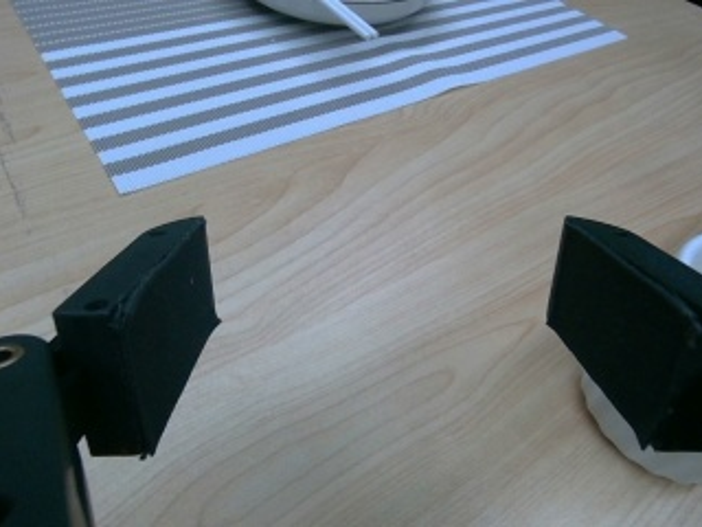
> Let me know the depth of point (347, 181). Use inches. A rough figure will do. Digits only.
10
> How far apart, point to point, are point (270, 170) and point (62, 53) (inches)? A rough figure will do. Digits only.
7
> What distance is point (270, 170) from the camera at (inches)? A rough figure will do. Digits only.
10
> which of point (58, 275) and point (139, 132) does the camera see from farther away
point (139, 132)
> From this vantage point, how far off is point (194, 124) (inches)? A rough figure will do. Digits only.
11
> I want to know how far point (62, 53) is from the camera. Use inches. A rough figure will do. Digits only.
12
